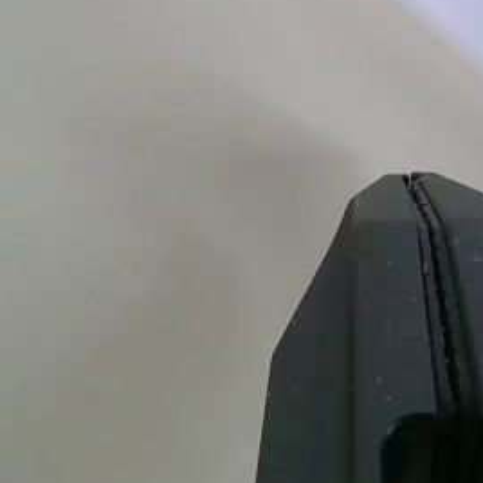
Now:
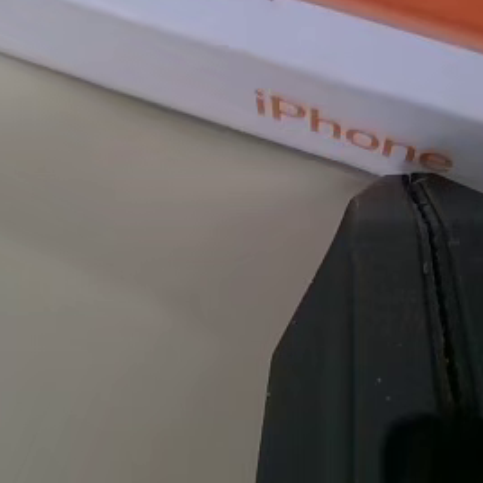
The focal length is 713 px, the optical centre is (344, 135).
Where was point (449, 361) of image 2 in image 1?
on the gripper
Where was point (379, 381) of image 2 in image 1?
on the gripper
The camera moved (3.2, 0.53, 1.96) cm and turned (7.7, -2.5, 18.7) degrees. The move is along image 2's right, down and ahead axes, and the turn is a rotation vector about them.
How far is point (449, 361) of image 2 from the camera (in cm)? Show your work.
In image 1: it moves with the camera, so can't triangulate
Estimated depth ≈ 5.9 cm
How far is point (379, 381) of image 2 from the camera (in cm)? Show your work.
In image 1: it moves with the camera, so can't triangulate
Estimated depth ≈ 5.7 cm
